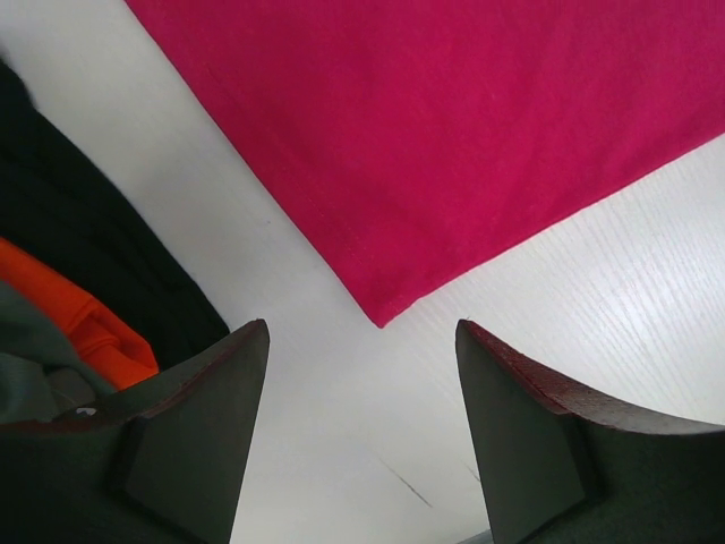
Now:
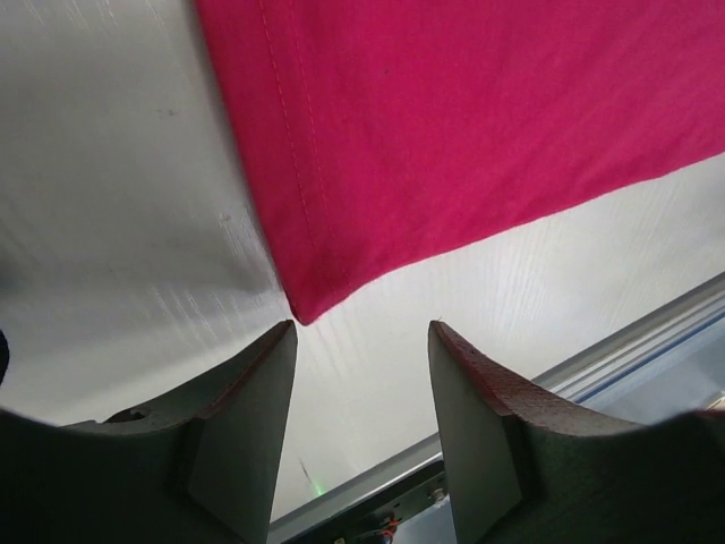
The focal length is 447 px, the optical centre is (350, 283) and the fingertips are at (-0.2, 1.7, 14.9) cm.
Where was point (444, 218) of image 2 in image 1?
[466, 234]
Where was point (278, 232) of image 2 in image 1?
[338, 268]
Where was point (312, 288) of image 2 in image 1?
[376, 301]
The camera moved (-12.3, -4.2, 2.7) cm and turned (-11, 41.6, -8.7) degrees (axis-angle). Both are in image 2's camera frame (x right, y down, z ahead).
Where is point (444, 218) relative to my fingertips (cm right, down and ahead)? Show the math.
In image 1: (466, 234)
Lens distortion: small
Without the rotation = (466, 234) rotated by (11, -41.6, 8.7) degrees = (135, 126)
Shift in x = 135 - 444 = -309 px
Pixels from centre = 135 - 350 = -215 px
Depth = (focal length · move right - pixels from centre · move ahead) / shift = (447 · (-12.3) - (-215) · 2.7) / (-309) = (-5498.1 - (-580.5)) / (-309) = -4917.6 / (-309) = 15.9 cm
Right of the camera = (x - centre x) · depth / focal length = (444 - 350) · 15.9 / 447 = 3.3 cm
Down from the camera = (y - centre y) · depth / focal length = (218 - 283) · 15.9 / 447 = -2.3 cm
From the fingertips = (right, down, depth) - fingertips = (3.3, -2.3, 15.9) - (-0.2, 1.7, 14.9) = (3.5, -4.0, 1.0) cm
Would closing now pinch that exact spot? no
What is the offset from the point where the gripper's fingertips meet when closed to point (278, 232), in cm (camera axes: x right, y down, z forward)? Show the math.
In image 1: (338, 268)
Lens distortion: small
Without the rotation = (338, 268) rotated by (11, -41.6, 8.7) degrees = (-63, 119)
Shift in x = -63 - 278 = -341 px
Pixels from centre = -63 - 350 = -413 px
Depth = (focal length · move right - pixels from centre · move ahead) / shift = (447 · (-12.3) - (-413) · 2.7) / (-341) = (-5498.1 - (-1115.1)) / (-341) = -4383 / (-341) = 12.9 cm
Right of the camera = (x - centre x) · depth / focal length = (278 - 350) · 12.9 / 447 = -2.1 cm
Down from the camera = (y - centre y) · depth / focal length = (232 - 283) · 12.9 / 447 = -1.5 cm
From the fingertips = (right, down, depth) - fingertips = (-2.1, -1.5, 12.9) - (-0.2, 1.7, 14.9) = (-1.9, -3.2, -2.0) cm
Would closing now pinch that exact spot? no
